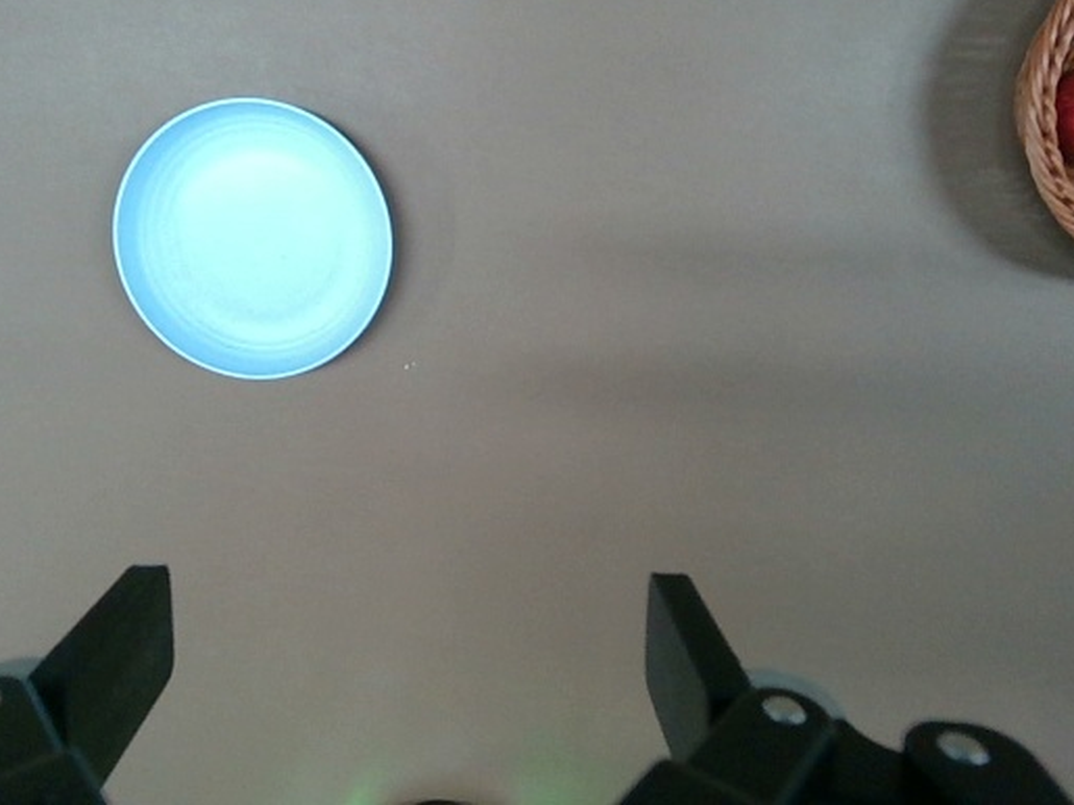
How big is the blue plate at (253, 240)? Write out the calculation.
Physical size ~ 19.8 cm
Edges: (113, 238), (391, 238)
Size in pixels = 391 - 113 = 278 px
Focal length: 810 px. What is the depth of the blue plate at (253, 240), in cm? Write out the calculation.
Distance from the camera = focal length * physical size / size in pixels = 810 * 19.8 / 278 = 57.7 cm
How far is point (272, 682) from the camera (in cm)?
66.8
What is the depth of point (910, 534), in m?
0.62
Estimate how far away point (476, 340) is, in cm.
60.4
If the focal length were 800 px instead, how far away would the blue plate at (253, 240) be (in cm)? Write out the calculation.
Distance from the camera = focal length * physical size / size in pixels = 800 * 19.8 / 278 = 57.0 cm
